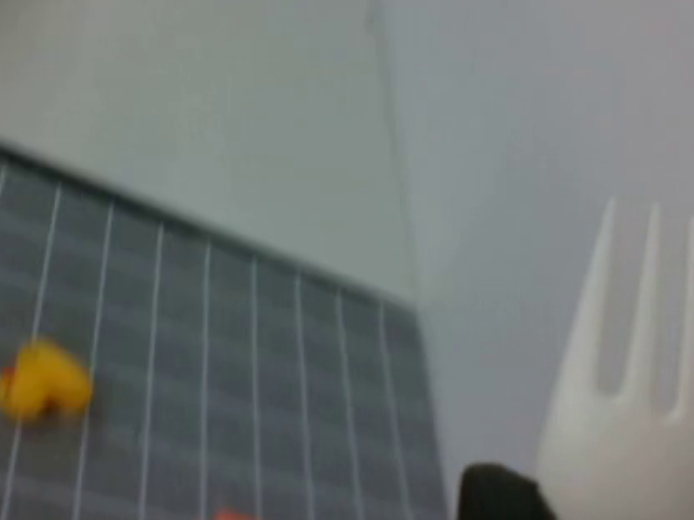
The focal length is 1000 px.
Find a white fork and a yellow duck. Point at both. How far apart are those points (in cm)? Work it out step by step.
White fork: pixel (645, 487), depth ≈ 11.6 cm
Yellow duck: pixel (47, 379), depth ≈ 57.8 cm
Offset in the image plane ≈ 16.0 cm
Depth offset = 57.8 - 11.6 = 46.2 cm
Total distance = sqrt(offset in the image plane^2 + depth offset^2) = sqrt(16.0^2 + 46.2^2) = 48.9 cm
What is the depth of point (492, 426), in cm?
68.3
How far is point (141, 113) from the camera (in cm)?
78.5
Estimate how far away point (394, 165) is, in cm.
93.1
